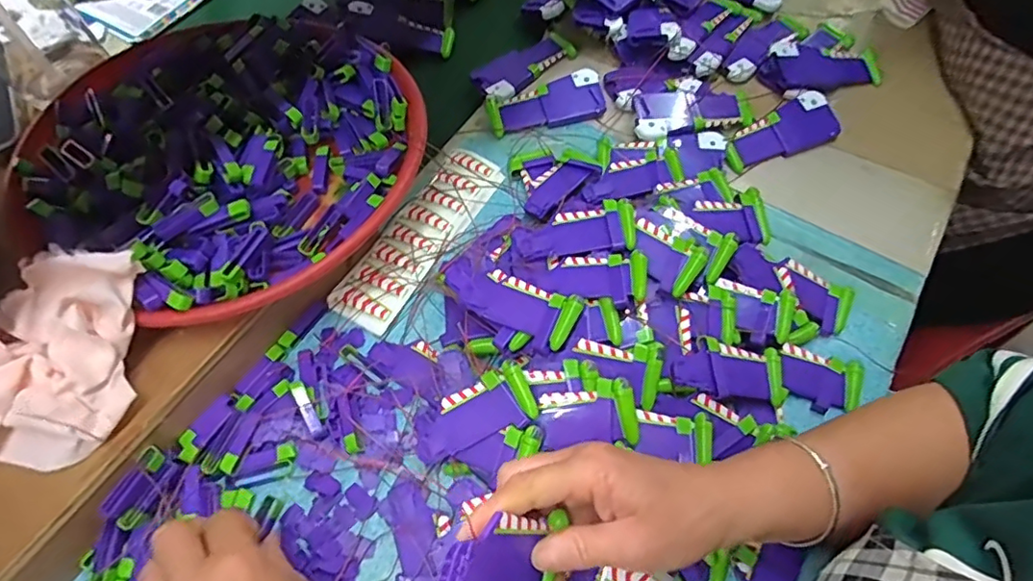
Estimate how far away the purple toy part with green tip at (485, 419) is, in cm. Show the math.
Edges: (417, 448), (535, 397)
True size ≈ 8.9 cm
Apparent size = √((535 − 417)² + (448 − 397)²) = 129 px
Focal length ≈ 570 px
Distance = focal length × true size ÷ apparent size = 570 × 8.9 ÷ 129 = 39.3 cm
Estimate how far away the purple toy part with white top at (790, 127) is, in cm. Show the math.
Edges: (725, 161), (831, 107)
True size ≈ 11.5 cm
Apparent size = √((831 − 725)² + (161 − 107)²) = 119 px
Distance = focal length × true size ÷ apparent size = 570 × 11.5 ÷ 119 = 55.1 cm
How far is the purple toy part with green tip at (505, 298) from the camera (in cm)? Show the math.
Edges: (444, 274), (572, 329)
True size ≈ 10.7 cm
Apparent size = √((572 − 444)² + (329 − 274)²) = 139 px
Distance = focal length × true size ÷ apparent size = 570 × 10.7 ÷ 139 = 43.9 cm
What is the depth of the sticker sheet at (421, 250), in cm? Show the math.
Edges: (486, 158), (355, 324)
True size ≈ 18.8 cm
Apparent size = √((486 − 355)² + (324 − 158)²) = 211 px
Distance = focal length × true size ÷ apparent size = 570 × 18.8 ÷ 211 = 50.8 cm
